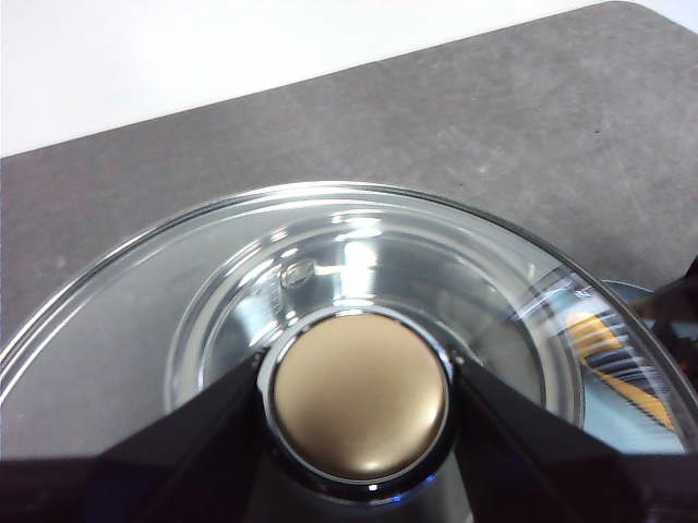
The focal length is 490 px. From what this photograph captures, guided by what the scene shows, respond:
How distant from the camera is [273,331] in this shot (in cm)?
17.8

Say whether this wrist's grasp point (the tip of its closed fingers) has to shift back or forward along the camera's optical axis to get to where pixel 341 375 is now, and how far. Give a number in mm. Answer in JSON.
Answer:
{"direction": "back", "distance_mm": 31}

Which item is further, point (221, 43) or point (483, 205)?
point (221, 43)

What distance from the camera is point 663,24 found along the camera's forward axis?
2.838 ft

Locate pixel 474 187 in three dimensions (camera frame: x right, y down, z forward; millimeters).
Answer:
(140, -88, 588)

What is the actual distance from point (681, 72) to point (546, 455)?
89.1 cm

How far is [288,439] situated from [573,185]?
22.87 inches

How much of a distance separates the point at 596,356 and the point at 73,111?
65.6 cm

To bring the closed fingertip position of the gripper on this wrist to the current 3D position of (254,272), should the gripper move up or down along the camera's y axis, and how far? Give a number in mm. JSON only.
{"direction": "up", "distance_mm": 23}

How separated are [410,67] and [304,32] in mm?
170

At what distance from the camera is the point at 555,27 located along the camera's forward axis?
2.763 ft

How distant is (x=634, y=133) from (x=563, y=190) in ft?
0.55

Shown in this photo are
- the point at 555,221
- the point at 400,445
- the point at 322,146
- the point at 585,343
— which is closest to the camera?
the point at 400,445

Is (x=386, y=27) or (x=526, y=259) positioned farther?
(x=386, y=27)

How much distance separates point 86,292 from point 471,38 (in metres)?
0.80

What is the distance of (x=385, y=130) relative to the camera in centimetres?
65.6

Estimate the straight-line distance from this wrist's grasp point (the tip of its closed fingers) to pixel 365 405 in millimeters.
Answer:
35

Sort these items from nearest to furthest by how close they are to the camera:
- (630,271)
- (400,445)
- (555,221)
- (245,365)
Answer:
1. (400,445)
2. (245,365)
3. (630,271)
4. (555,221)

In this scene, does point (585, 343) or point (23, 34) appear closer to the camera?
point (585, 343)

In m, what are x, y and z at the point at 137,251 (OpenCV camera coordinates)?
(-0.075, -0.004, 0.170)

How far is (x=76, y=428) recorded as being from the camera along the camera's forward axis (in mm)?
212

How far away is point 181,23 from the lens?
23.64 inches

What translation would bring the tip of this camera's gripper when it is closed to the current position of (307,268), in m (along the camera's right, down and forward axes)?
(-0.018, -0.024, 0.050)

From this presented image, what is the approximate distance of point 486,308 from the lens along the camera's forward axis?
174mm

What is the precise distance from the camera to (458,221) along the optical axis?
181mm

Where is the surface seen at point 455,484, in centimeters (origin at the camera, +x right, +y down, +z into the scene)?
(2.5, 5.7, 12.6)

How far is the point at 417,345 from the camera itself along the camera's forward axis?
106mm
